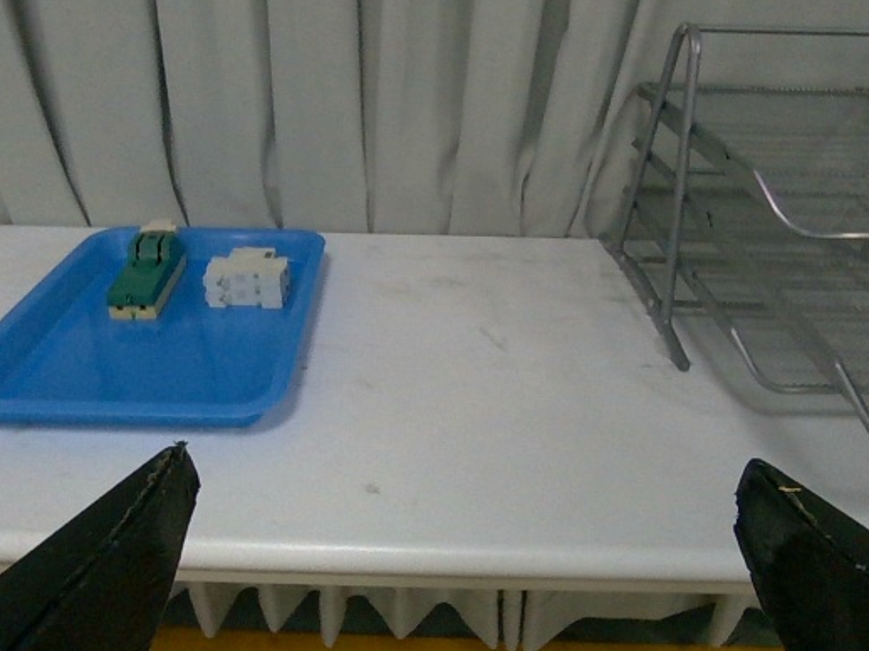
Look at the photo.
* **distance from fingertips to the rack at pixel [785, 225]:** 43.2 centimeters
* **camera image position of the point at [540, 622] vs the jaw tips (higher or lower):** lower
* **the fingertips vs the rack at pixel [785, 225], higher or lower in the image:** lower
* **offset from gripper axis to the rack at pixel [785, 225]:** right 25.2 centimeters; down 10.3 centimeters
